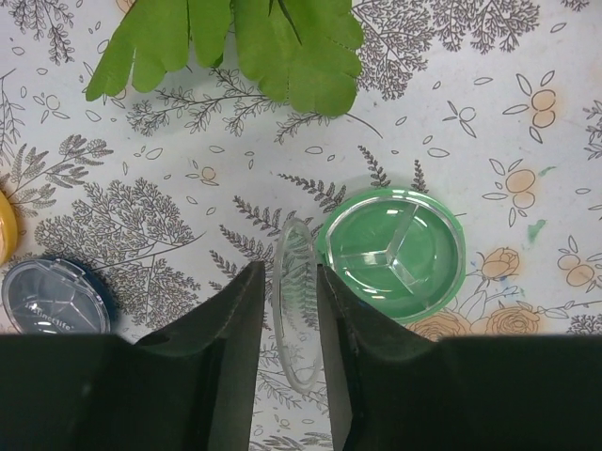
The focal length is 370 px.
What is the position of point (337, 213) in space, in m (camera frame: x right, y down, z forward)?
(0.021, -0.007, 0.180)

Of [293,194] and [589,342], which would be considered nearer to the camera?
[589,342]

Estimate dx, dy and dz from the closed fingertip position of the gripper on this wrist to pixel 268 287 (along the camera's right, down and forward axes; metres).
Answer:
(-0.013, 0.017, 0.068)

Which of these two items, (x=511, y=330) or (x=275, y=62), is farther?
(x=511, y=330)

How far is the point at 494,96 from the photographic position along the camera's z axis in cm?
16.3

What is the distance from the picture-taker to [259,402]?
252 mm

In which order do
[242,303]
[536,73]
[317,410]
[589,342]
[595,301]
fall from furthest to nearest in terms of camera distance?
[317,410], [595,301], [536,73], [242,303], [589,342]

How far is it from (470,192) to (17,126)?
24.9cm

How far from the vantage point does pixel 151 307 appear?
23.8cm

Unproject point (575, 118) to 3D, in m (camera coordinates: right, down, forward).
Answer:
(0.124, -0.049, 0.161)

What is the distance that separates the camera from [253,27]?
0.15 meters

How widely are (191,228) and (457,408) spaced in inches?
7.70

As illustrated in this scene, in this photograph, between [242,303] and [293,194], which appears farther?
[293,194]

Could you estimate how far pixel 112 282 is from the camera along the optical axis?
0.24 metres

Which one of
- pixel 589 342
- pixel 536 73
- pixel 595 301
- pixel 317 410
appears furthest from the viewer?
pixel 317 410

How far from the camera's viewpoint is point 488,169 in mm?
174

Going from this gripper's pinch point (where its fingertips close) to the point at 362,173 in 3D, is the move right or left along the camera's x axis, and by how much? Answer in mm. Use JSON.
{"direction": "right", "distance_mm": 36}

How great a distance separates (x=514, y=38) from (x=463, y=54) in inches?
0.82

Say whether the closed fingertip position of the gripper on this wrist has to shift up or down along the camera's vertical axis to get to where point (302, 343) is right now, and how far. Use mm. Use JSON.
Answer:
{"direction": "down", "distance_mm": 53}

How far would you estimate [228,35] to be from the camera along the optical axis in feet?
0.56

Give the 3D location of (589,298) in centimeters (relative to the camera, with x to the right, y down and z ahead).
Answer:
(15.3, 3.6, 18.8)

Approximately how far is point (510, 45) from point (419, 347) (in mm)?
150

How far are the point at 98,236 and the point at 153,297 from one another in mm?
51

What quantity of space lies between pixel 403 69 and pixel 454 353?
160 millimetres

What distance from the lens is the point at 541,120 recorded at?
0.16m

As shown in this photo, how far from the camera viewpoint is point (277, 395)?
247 mm

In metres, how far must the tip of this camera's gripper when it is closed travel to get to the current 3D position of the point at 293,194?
0.06
